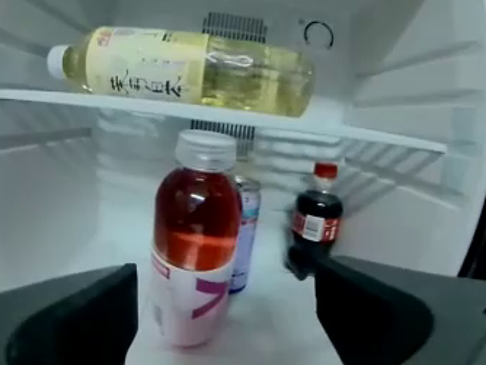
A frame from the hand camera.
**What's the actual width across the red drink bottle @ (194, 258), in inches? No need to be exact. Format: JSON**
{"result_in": 2}

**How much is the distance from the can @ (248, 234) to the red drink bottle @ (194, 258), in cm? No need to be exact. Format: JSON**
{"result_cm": 11}

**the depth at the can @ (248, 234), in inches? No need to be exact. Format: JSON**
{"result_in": 9}

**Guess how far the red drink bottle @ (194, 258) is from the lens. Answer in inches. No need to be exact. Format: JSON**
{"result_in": 5}

